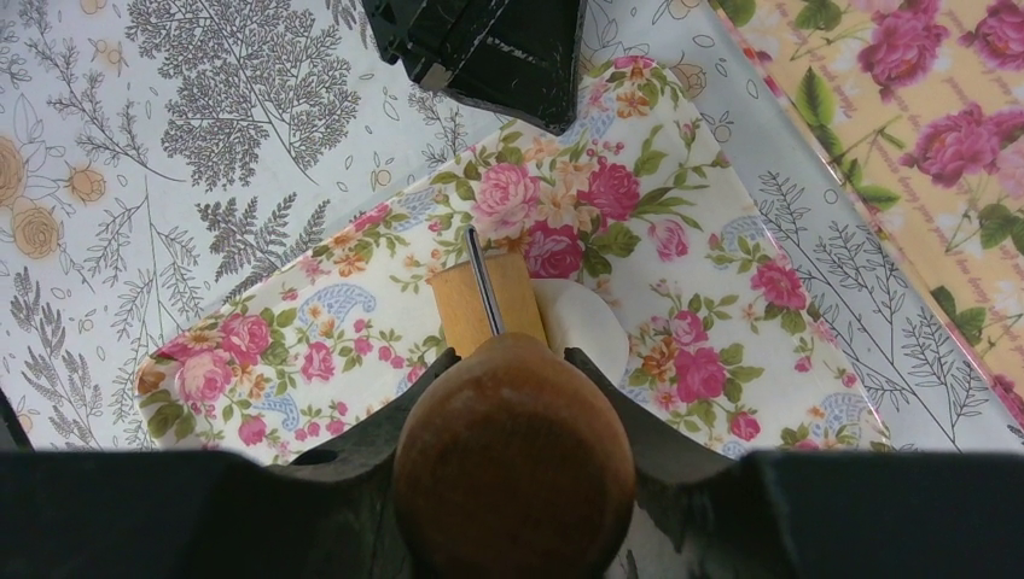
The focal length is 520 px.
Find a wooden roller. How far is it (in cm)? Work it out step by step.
Position in the image: (513, 477)
Edges: (408, 415), (616, 415)
Size in the image = 616 - 408 = 208 px
Actual size ≈ 3.0 cm
Depth = focal length · actual size / size in the image = 520 · 3.0 / 208 = 7.5 cm
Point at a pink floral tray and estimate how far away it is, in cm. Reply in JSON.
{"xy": [616, 199], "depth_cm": 23.8}
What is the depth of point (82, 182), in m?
0.270
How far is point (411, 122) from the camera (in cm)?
24.9
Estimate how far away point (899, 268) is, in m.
0.215
